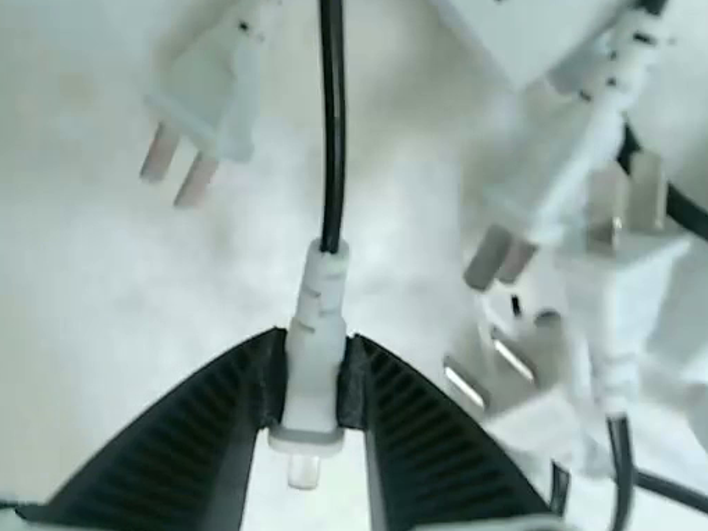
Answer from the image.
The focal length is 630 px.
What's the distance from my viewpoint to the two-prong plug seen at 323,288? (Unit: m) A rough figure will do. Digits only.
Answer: 0.12
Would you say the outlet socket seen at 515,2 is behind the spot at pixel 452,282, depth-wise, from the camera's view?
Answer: no
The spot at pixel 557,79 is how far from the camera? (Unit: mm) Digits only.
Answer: 110
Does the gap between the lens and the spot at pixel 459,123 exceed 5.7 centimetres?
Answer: yes
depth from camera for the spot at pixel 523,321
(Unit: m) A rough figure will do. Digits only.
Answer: 0.14
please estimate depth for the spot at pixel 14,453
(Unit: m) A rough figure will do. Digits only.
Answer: 0.20
